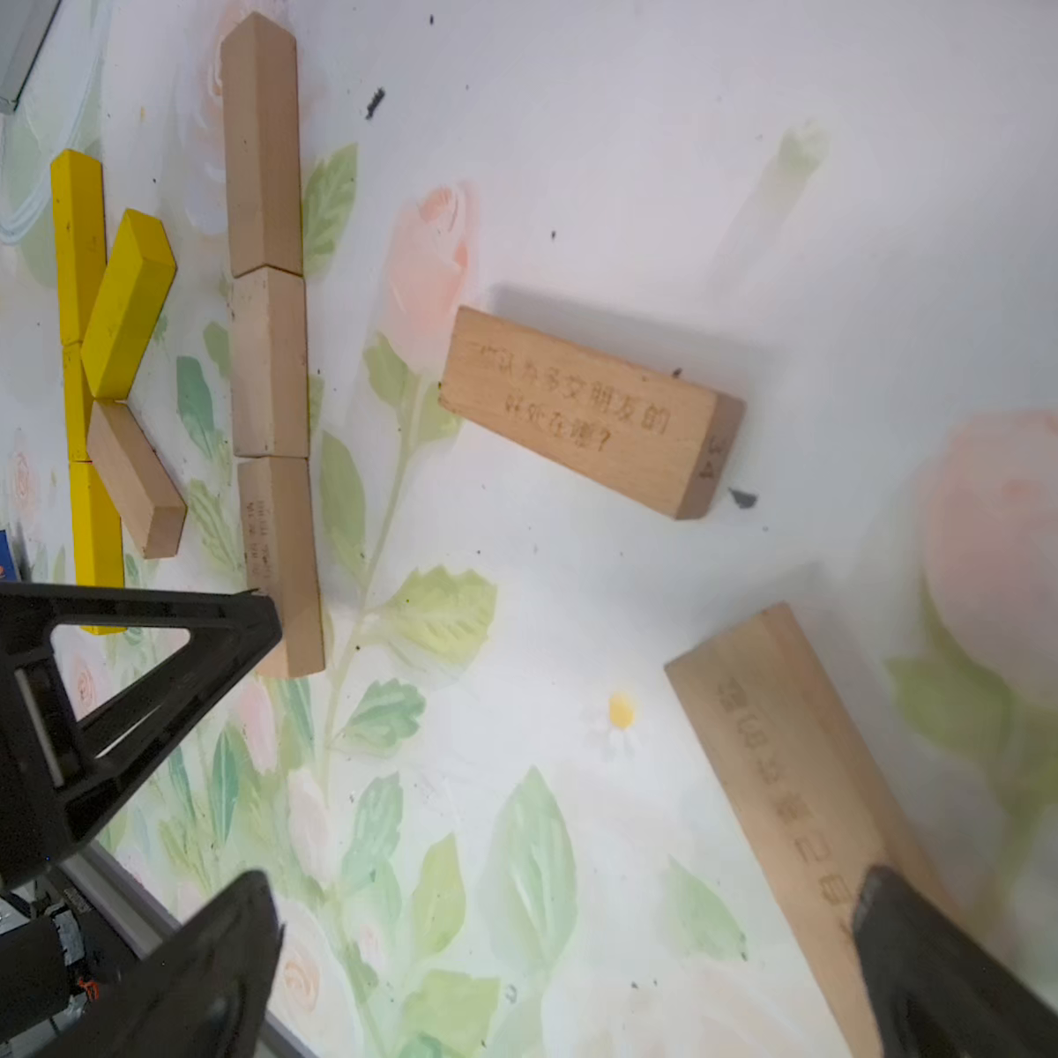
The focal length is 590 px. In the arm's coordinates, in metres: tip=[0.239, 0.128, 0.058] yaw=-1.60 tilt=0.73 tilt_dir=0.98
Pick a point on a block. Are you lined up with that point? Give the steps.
Block: at (628, 424)
Spot straight below the gripper: (703, 770)
Error right in the image ≈ -0.013 m
Error up in the image ≈ 0.073 m
Image right, in the arm's axes = (cos(yaw), sin(yaw)) = (cos(-1.60), sin(-1.60)) = (-0.029, -1.000)
Image up, in the arm's axes = (-sin(yaw), cos(yaw)) = (1.000, -0.029)
Move = error right × image right + error up × image up = -0.013 × (-0.029, -1.000) + 0.073 × (1.000, -0.029) = (0.073, 0.011) m
Goal = tip + move = (0.239, 0.128) + (0.073, 0.011) = (0.312, 0.139) m
Length of the move = √(0.073² + 0.011²) = 0.074 m
Lined up (within 0.02 m)? 0.074 ≥ 0.02, so no
